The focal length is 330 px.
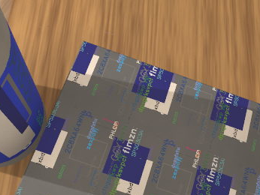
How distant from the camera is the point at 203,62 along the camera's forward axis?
275mm

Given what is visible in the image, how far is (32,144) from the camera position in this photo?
225 mm

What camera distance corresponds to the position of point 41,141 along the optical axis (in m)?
0.20

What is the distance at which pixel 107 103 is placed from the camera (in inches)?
8.33

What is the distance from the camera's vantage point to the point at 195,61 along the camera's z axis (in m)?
0.27

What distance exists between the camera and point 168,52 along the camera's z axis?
0.900 ft

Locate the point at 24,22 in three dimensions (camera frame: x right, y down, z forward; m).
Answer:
(-0.085, -0.061, 0.269)

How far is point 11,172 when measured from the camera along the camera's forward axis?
23.0cm

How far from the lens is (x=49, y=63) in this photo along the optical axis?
26.0 centimetres

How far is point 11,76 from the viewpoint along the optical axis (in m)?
0.14
